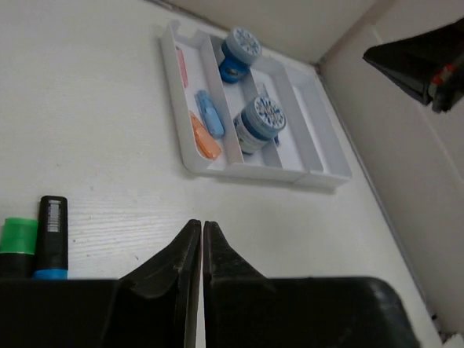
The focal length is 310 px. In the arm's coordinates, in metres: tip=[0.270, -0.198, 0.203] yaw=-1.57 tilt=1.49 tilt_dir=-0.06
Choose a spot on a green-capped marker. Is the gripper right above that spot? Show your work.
Green-capped marker: at (14, 262)
Spot straight below the gripper: (95, 306)
Error right in the picture ≈ -0.075 m
Error up in the picture ≈ 0.022 m
Picture right, in the arm's axes = (cos(yaw), sin(yaw)) = (cos(-1.57), sin(-1.57)) = (0.001, -1.000)
Picture up, in the arm's axes = (-sin(yaw), cos(yaw)) = (1.000, 0.001)
Move = error right × picture right + error up × picture up = -0.075 × (0.001, -1.000) + 0.022 × (1.000, 0.001) = (0.022, 0.075) m
Target = tip + move = (0.270, -0.198) + (0.022, 0.075) = (0.292, -0.123) m
Distance to move = √(0.022² + 0.075²) = 0.078 m
Lined up (within 0.02 m)? 0.078 ≥ 0.02, so no
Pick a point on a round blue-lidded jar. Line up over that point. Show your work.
Round blue-lidded jar: at (261, 121)
Spot straight below the gripper: (95, 306)
Error right in the picture ≈ 0.159 m
Error up in the picture ≈ 0.259 m
Picture right, in the arm's axes = (cos(yaw), sin(yaw)) = (cos(-1.57), sin(-1.57)) = (0.001, -1.000)
Picture up, in the arm's axes = (-sin(yaw), cos(yaw)) = (1.000, 0.001)
Move = error right × picture right + error up × picture up = 0.159 × (0.001, -1.000) + 0.259 × (1.000, 0.001) = (0.259, -0.159) m
Target = tip + move = (0.270, -0.198) + (0.259, -0.159) = (0.529, -0.357) m
Distance to move = √(0.259² + (-0.159)²) = 0.304 m
Lined up before the move (within 0.02 m)? 0.304 ≥ 0.02, so no
